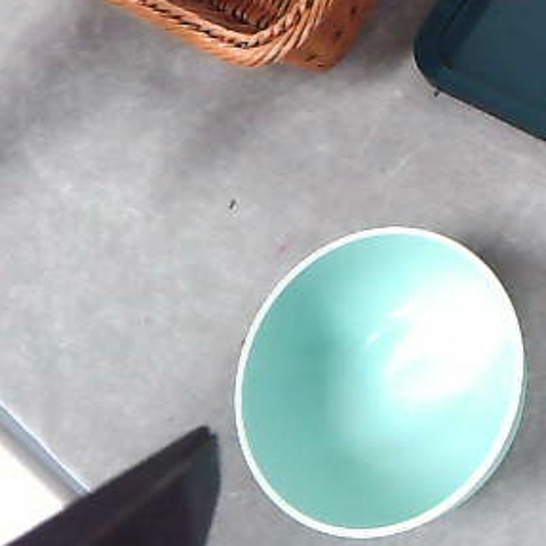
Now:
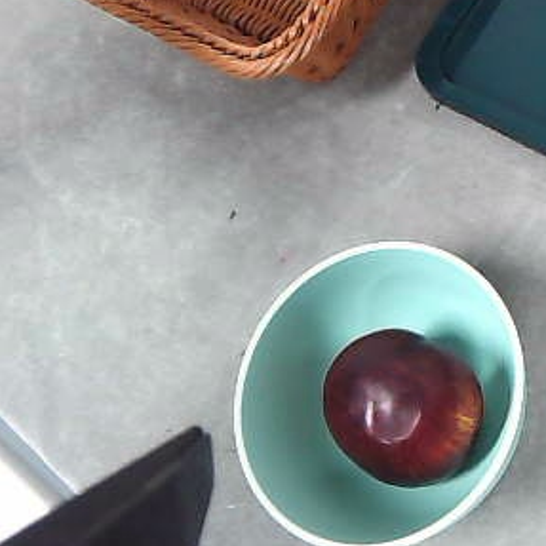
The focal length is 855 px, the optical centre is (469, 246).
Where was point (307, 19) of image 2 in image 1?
[304, 6]
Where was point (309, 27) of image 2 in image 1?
[306, 14]
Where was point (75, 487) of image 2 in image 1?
[78, 477]
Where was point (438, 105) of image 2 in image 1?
[437, 92]
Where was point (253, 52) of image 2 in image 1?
[251, 39]
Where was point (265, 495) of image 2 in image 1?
[266, 481]
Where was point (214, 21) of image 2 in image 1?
[211, 10]
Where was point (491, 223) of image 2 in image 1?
[491, 209]
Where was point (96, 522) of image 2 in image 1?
on the gripper
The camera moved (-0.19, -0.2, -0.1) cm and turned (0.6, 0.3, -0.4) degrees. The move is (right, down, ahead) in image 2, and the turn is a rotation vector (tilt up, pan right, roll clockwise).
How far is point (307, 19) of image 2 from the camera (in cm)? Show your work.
In image 1: (304, 6)
Lens distortion: small
Corrected for the turn = (304, 6) rotated by (-0.6, -0.3, 0.4) degrees = (301, 14)
Parallax in x = 301 - 307 = -6 px, too small to triangulate
Depth ~ 40.1 cm
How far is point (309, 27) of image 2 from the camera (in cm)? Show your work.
In image 1: (306, 14)
Lens distortion: small
Corrected for the turn = (306, 14) rotated by (-0.6, -0.3, 0.4) degrees = (303, 22)
Parallax in x = 303 - 309 = -6 px, too small to triangulate
Depth ~ 40.0 cm
